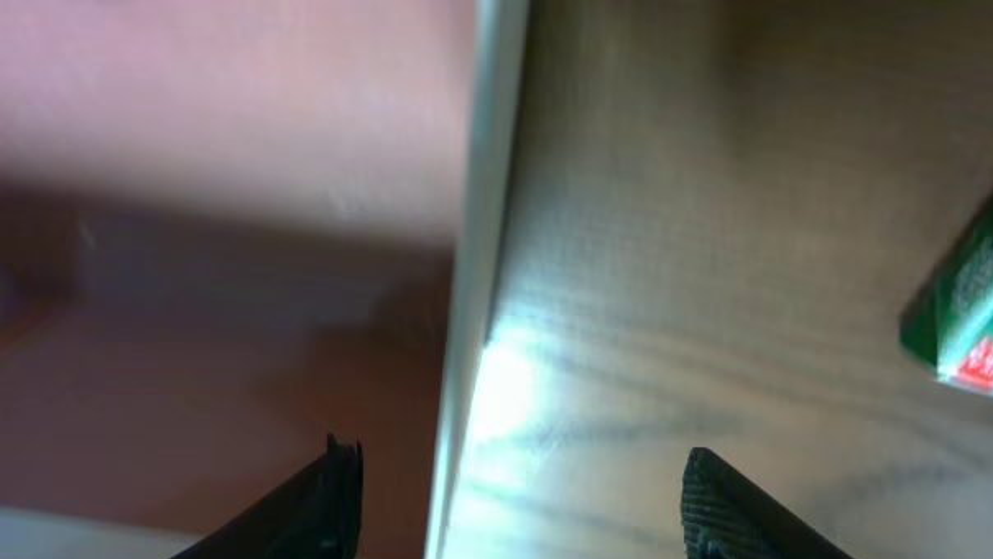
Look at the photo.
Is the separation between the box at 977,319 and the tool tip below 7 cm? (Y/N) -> N
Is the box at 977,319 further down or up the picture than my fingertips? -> up
